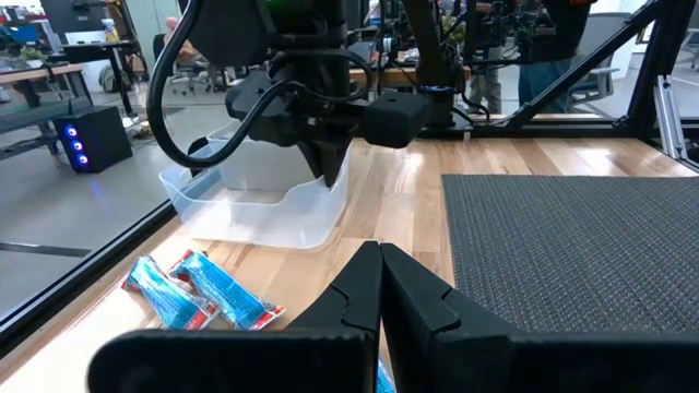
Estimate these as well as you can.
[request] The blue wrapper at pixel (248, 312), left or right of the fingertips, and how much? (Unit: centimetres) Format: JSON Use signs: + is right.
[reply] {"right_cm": -9.9}
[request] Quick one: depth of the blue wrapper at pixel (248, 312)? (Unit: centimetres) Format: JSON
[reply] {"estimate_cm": 30.2}
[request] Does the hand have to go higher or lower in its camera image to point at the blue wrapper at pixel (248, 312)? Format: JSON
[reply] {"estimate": "down"}
